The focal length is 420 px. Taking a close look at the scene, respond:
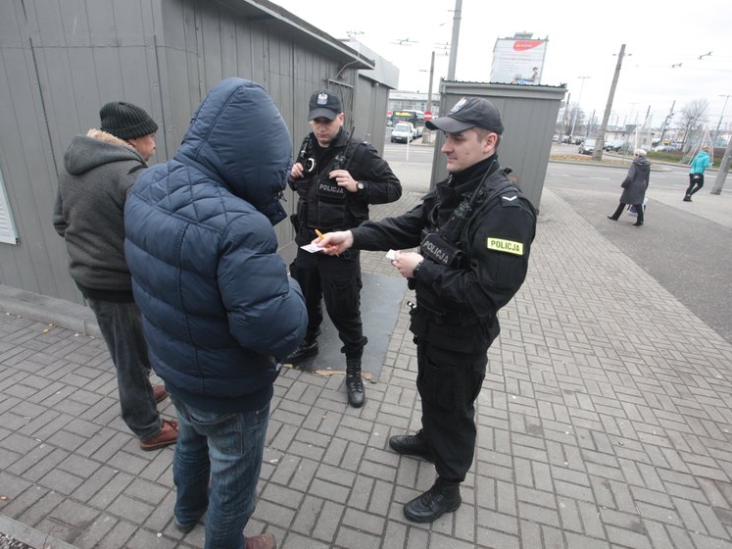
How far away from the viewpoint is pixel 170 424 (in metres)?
2.72

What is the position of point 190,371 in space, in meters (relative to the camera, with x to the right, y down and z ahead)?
(-0.64, 0.35, 1.54)

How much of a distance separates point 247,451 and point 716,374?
4.39 metres

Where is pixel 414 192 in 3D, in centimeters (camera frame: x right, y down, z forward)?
(142, -238, 1237)

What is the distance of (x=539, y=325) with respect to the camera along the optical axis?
475 centimetres

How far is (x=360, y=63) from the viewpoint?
21.7ft

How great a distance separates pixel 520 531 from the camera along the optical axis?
2281 mm

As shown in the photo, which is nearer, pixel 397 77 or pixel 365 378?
pixel 365 378

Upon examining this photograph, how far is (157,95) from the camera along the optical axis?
3056 mm

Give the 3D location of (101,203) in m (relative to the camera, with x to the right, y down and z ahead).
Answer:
(-1.38, -0.37, 2.18)

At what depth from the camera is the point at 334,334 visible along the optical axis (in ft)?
13.5

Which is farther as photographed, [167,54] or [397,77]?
[397,77]

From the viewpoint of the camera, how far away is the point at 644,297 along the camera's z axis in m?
5.82

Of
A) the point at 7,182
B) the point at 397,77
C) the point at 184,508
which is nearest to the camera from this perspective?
the point at 184,508

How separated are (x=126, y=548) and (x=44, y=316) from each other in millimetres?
2768

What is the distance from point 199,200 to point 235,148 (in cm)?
21

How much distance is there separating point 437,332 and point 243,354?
3.25 ft

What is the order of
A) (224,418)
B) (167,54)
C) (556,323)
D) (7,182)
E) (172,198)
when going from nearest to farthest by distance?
1. (172,198)
2. (224,418)
3. (167,54)
4. (7,182)
5. (556,323)

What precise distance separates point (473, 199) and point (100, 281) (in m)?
1.98

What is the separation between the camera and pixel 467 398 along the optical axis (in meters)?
2.20

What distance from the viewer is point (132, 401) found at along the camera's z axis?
249 centimetres

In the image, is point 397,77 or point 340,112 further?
point 397,77

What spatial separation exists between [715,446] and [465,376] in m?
2.29
